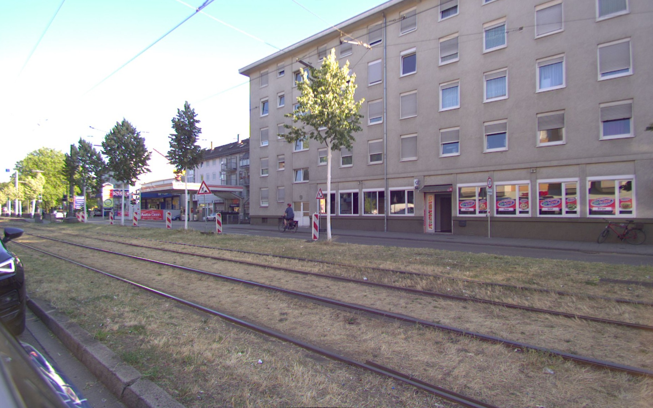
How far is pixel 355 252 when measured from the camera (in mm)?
10723

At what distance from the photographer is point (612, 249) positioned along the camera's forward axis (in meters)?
13.2

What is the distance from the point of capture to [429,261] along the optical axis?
8814 mm

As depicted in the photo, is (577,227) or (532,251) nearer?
(532,251)

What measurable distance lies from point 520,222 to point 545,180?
2.35m

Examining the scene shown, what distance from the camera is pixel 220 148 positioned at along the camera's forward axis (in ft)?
239

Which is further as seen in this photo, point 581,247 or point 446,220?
point 446,220

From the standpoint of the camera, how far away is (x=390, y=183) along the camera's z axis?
2259 cm

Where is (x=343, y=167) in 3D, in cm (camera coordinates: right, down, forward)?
(162, -251, 2509)

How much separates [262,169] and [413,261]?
24.2m

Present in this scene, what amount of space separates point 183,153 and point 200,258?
11.9m

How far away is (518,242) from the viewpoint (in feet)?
52.2

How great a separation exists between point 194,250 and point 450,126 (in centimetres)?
1569

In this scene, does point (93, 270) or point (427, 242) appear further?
point (427, 242)

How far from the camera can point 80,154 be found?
3171 cm

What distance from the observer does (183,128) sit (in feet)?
64.6

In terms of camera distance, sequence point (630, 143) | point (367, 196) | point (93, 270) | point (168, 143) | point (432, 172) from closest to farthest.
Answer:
point (93, 270) < point (630, 143) < point (168, 143) < point (432, 172) < point (367, 196)

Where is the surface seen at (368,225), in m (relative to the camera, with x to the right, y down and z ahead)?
(3.25, 1.56, 23.72)

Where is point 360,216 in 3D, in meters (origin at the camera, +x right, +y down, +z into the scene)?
(2.73, 0.93, 24.08)

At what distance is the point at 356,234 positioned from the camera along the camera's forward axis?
2134 cm

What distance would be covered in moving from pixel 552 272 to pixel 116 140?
92.0 ft

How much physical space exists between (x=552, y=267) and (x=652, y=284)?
1736 millimetres

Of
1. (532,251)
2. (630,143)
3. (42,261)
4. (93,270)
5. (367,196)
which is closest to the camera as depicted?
(93,270)
